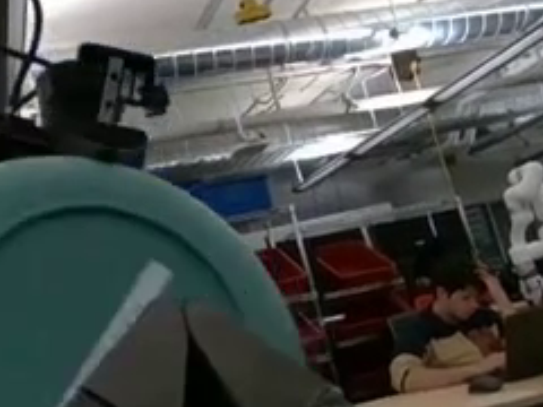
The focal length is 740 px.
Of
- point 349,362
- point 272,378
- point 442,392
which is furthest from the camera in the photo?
point 349,362

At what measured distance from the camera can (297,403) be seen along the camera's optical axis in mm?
72

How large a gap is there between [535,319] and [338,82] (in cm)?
267.7

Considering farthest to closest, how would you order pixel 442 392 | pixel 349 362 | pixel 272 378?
1. pixel 349 362
2. pixel 442 392
3. pixel 272 378

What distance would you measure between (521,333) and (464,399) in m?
0.366

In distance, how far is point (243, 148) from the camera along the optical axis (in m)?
5.047

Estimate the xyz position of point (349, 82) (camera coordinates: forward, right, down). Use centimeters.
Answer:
(526.9, 50.0, -83.3)

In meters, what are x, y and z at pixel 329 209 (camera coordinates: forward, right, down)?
(5.306, 0.365, 0.039)

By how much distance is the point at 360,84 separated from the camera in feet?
17.408

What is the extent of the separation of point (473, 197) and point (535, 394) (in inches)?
125.38

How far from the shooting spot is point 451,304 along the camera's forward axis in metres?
3.414

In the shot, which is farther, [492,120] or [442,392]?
[492,120]

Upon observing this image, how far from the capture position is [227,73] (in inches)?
166.59

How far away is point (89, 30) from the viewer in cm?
385.9

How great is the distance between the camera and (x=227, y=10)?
13.663 ft

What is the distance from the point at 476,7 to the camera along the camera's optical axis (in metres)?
4.644

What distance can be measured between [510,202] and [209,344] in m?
3.816

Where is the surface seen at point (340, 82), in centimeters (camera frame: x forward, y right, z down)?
(522.7, 43.6, -82.8)

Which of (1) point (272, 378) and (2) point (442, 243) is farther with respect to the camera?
(2) point (442, 243)

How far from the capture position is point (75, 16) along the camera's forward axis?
3.684 m

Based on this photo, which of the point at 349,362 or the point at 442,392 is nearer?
the point at 442,392

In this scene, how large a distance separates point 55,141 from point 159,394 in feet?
1.505

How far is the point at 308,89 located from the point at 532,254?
2011 mm
